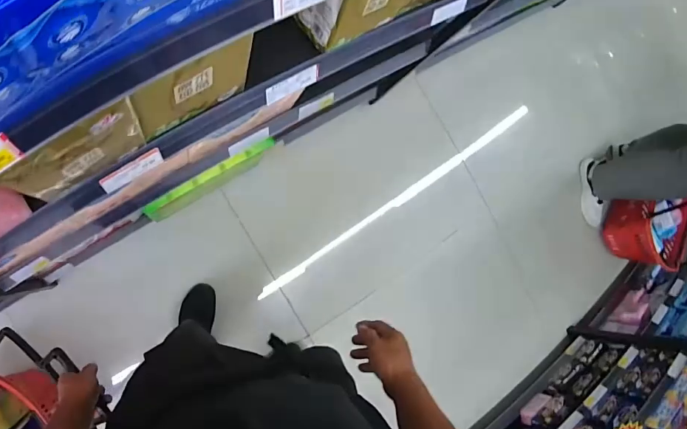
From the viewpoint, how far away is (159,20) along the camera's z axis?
271 millimetres

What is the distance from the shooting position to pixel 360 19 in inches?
23.84

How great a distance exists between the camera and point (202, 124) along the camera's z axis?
1.976 ft

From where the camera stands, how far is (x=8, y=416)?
33.37 inches

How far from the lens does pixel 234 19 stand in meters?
0.334

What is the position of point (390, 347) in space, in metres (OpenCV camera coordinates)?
(0.068, 0.180, 0.604)

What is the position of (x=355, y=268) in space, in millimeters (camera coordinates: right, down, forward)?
(44, 183, 1547)

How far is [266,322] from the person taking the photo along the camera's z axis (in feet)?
4.474

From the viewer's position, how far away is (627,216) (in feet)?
5.395

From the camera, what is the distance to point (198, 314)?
1280 millimetres

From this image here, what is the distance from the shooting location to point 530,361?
5.416ft
